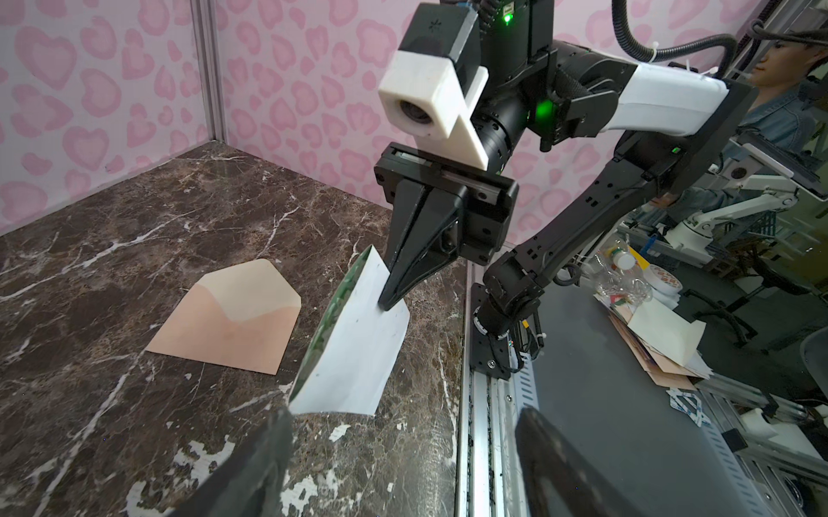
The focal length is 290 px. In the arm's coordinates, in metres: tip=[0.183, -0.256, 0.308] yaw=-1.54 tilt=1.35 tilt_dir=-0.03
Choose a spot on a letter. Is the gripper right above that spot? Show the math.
Letter: at (358, 354)
Spot straight below the gripper: below the picture
Gap right in the picture: about -0.009 m
Gap up in the picture: about 0.057 m
Picture right, in the arm's axes = (cos(yaw), sin(yaw)) = (cos(-1.54), sin(-1.54)) = (0.031, -1.000)
Picture up, in the arm's axes = (-sin(yaw), cos(yaw)) = (1.000, 0.031)
Move = gap right * picture right + gap up * picture up = -0.009 * (0.031, -1.000) + 0.057 * (1.000, 0.031) = (0.057, 0.011) m
New position = tip + move = (0.183, -0.256) + (0.057, 0.011) = (0.240, -0.245) m
Distance to move = sqrt(0.057^2 + 0.011^2) = 0.058 m
Lined up (within 0.02 m)? 0.058 >= 0.02, so no
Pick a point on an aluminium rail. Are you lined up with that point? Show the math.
Aluminium rail: at (481, 403)
Spot straight below the gripper: below the picture
Gap right in the picture: about 0.214 m
Gap up in the picture: about 0.165 m
Picture right, in the arm's axes = (cos(yaw), sin(yaw)) = (cos(-1.54), sin(-1.54)) = (0.031, -1.000)
Picture up, in the arm's axes = (-sin(yaw), cos(yaw)) = (1.000, 0.031)
Move = gap right * picture right + gap up * picture up = 0.214 * (0.031, -1.000) + 0.165 * (1.000, 0.031) = (0.172, -0.209) m
New position = tip + move = (0.183, -0.256) + (0.172, -0.209) = (0.355, -0.465) m
Distance to move = sqrt(0.172^2 + (-0.209)^2) = 0.271 m
Lined up (within 0.02 m)? 0.271 >= 0.02, so no
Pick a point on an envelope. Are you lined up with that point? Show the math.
Envelope: at (233, 322)
Spot straight below the gripper: below the picture
Gap right in the picture: about -0.168 m
Gap up in the picture: about 0.230 m
Picture right, in the arm's axes = (cos(yaw), sin(yaw)) = (cos(-1.54), sin(-1.54)) = (0.031, -1.000)
Picture up, in the arm's axes = (-sin(yaw), cos(yaw)) = (1.000, 0.031)
Move = gap right * picture right + gap up * picture up = -0.168 * (0.031, -1.000) + 0.230 * (1.000, 0.031) = (0.225, 0.175) m
New position = tip + move = (0.183, -0.256) + (0.225, 0.175) = (0.408, -0.081) m
Distance to move = sqrt(0.225^2 + 0.175^2) = 0.285 m
Lined up (within 0.02 m)? 0.285 >= 0.02, so no
